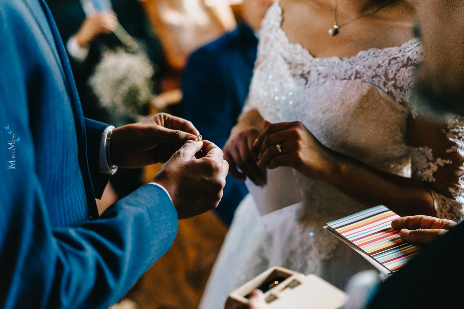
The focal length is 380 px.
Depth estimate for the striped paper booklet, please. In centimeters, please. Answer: 56.9 cm
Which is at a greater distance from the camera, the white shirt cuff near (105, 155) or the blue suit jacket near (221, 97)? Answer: The blue suit jacket
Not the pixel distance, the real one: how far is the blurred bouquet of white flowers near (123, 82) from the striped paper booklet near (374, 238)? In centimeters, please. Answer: 85.1 cm
